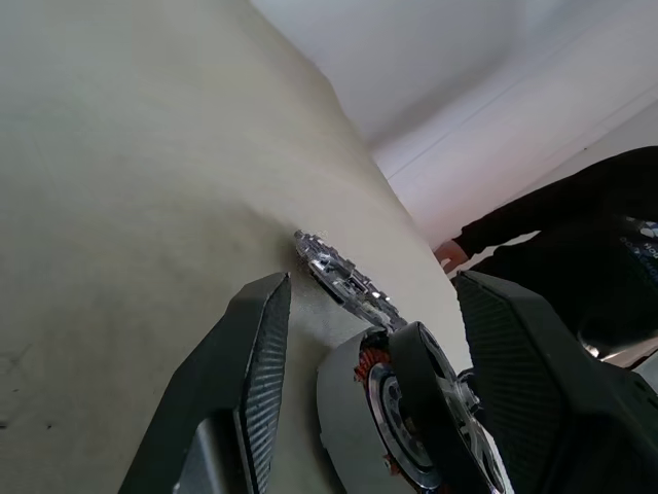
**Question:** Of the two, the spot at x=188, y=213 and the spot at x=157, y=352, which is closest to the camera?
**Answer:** The spot at x=157, y=352.

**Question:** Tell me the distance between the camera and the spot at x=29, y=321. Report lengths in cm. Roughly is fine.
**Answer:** 10cm.

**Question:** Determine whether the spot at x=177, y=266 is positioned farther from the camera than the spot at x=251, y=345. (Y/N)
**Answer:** Y.

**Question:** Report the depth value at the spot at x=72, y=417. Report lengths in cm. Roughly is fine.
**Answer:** 10cm.

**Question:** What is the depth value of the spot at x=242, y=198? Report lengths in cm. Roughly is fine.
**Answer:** 24cm.

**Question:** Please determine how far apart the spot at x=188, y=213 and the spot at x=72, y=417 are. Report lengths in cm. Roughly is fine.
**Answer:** 11cm.

